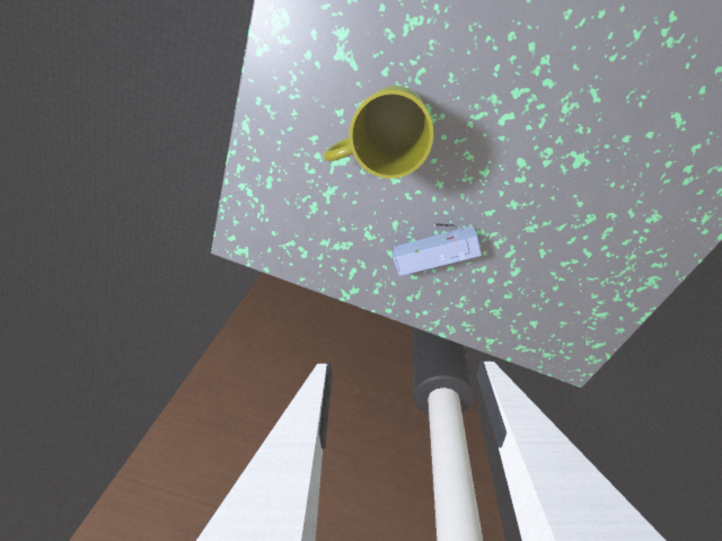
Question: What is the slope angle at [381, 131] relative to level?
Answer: 0°

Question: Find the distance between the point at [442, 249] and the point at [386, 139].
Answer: 14.0 centimeters

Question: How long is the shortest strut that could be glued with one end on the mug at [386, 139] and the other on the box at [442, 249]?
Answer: 10.6 centimeters

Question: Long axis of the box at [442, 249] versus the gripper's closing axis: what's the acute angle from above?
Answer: 18°

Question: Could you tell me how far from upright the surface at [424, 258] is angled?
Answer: 90°

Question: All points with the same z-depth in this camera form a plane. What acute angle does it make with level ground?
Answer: 29°

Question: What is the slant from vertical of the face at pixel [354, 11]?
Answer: 90°

